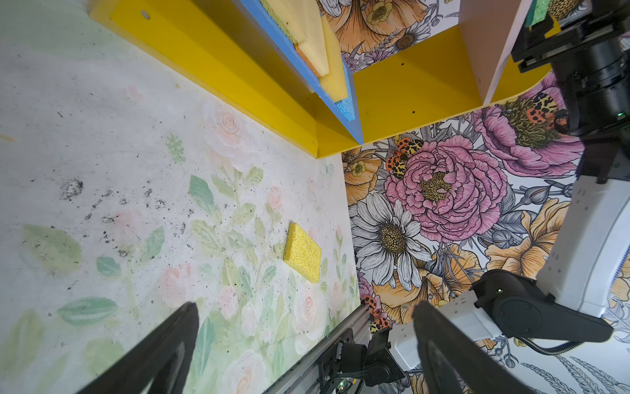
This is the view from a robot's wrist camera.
the surface at (276, 352) depth estimate (inches) = 14.1
the surface at (283, 217) z-depth (inches) = 17.5
the surface at (376, 14) z distance from camera (inches) = 23.2
distance from camera to the surface at (530, 182) (inches) = 25.7
less depth (the surface at (350, 272) vs the surface at (239, 304)) = surface at (239, 304)
